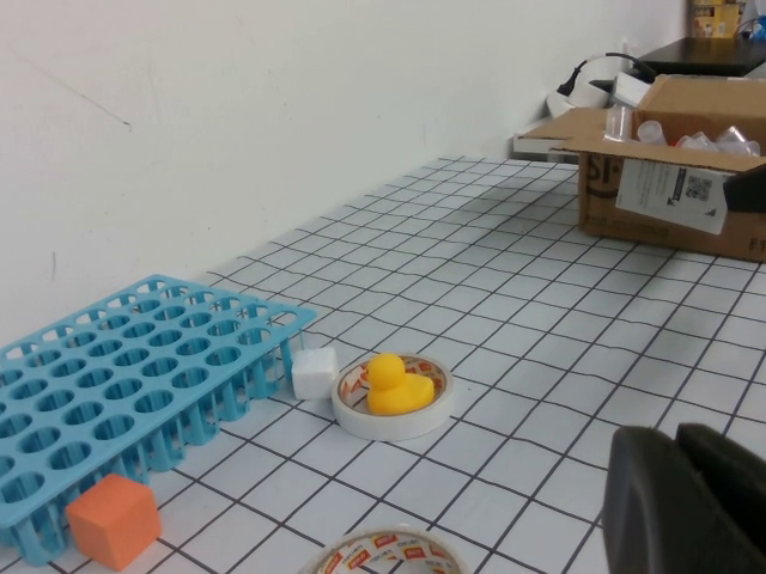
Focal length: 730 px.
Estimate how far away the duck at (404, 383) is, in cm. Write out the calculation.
True size ≈ 4.7 cm
Edges: (369, 383), (432, 383)
Size in pixels = 432 - 369 = 63 px
Distance = focal length × true size / size in pixels = 730 × 4.7 / 63 = 54.5 cm
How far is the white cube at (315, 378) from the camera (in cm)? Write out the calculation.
True size ≈ 3.9 cm
Edges: (315, 349), (315, 398)
Size in pixels = 398 - 349 = 49 px
Distance = focal length × true size / size in pixels = 730 × 3.9 / 49 = 58.1 cm
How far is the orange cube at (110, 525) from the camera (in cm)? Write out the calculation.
True size ≈ 5.3 cm
Edges: (79, 549), (153, 494)
Size in pixels = √((153 - 79)² + (549 - 494)²) = 92 px
Distance = focal length × true size / size in pixels = 730 × 5.3 / 92 = 42.1 cm
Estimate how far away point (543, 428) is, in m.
0.508
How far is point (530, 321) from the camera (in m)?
0.656
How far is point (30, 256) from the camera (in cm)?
65.6
